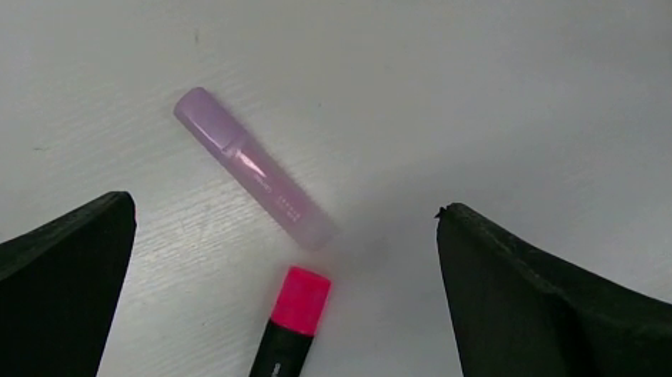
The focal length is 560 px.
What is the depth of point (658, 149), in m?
0.339
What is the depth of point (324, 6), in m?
0.351
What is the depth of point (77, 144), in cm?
33.9
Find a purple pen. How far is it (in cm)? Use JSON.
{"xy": [206, 117], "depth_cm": 32.6}
